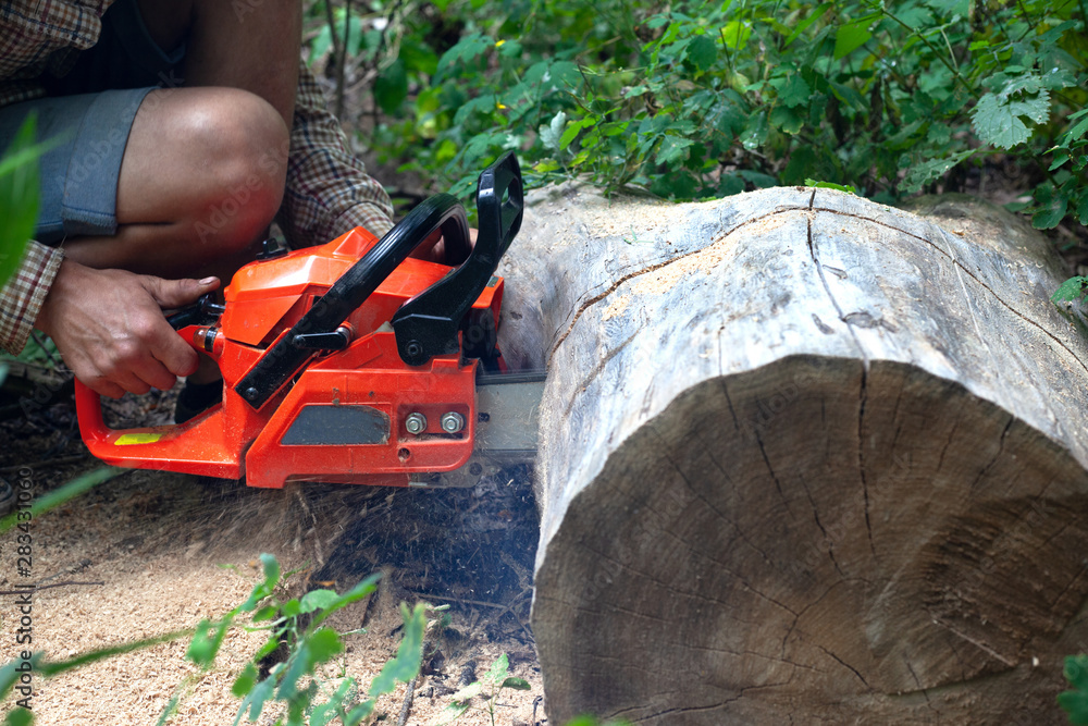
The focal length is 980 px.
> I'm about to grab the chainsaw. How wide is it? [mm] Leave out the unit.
235
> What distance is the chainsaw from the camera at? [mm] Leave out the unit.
896
